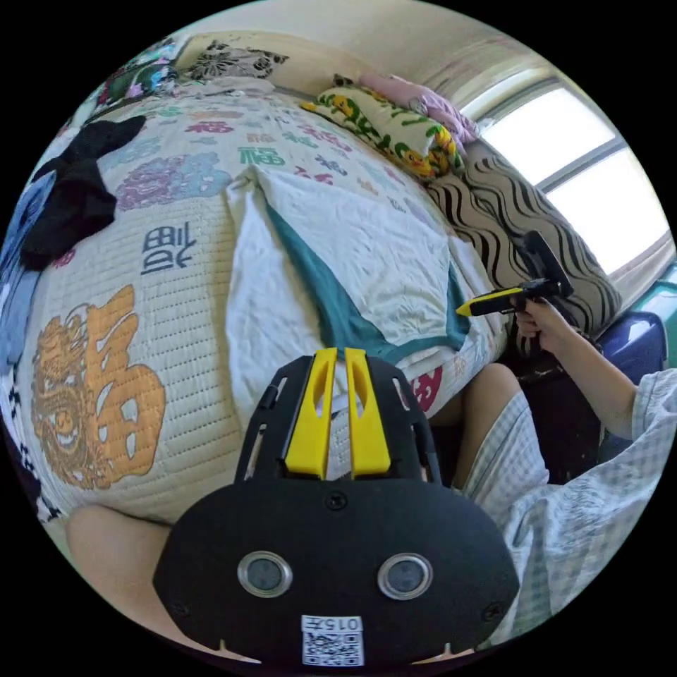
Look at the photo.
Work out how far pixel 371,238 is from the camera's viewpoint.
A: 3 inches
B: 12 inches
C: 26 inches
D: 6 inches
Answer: B: 12 inches
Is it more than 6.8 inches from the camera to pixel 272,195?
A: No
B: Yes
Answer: B: Yes
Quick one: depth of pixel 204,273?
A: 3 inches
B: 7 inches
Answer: B: 7 inches
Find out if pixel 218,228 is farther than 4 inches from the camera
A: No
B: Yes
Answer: B: Yes
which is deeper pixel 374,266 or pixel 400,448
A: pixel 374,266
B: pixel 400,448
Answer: A: pixel 374,266
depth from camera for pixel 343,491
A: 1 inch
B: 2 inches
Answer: B: 2 inches
